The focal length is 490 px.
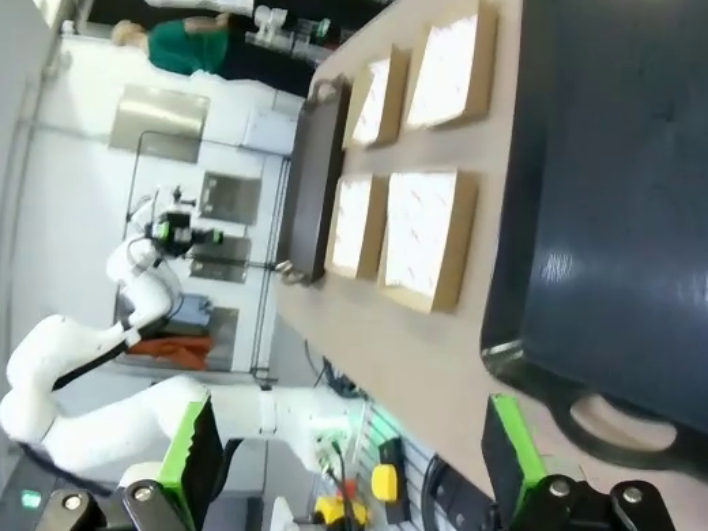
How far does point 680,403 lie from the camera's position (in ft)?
0.767

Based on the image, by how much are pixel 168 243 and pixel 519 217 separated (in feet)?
2.344

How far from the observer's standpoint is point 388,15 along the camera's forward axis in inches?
28.34

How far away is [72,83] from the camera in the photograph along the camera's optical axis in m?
3.497

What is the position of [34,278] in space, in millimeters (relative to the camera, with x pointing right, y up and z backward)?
(-2687, -102, -3569)

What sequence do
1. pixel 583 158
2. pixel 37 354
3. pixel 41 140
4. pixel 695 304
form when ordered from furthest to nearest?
pixel 41 140
pixel 37 354
pixel 583 158
pixel 695 304

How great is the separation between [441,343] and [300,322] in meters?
0.488

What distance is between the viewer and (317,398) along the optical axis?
3.269ft

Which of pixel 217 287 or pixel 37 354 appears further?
pixel 217 287

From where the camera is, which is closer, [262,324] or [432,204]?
[432,204]

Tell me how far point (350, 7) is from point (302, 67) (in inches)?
20.71

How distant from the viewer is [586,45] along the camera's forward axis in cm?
33.5

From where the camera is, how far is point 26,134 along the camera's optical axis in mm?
3303

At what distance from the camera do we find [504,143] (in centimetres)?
43.3

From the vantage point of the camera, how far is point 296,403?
97.0 centimetres

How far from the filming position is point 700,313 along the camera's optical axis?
23.2 cm

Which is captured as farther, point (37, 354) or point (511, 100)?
point (37, 354)

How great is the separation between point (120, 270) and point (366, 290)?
0.574m

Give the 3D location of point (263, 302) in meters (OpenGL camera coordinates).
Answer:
(-0.790, -0.326, -4.261)

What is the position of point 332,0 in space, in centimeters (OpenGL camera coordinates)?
(-10.1, 133.2, -224.5)

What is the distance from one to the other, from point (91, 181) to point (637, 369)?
4196 mm

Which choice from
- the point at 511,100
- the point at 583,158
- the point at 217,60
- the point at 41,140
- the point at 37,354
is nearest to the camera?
the point at 583,158

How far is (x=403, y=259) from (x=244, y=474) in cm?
411.4
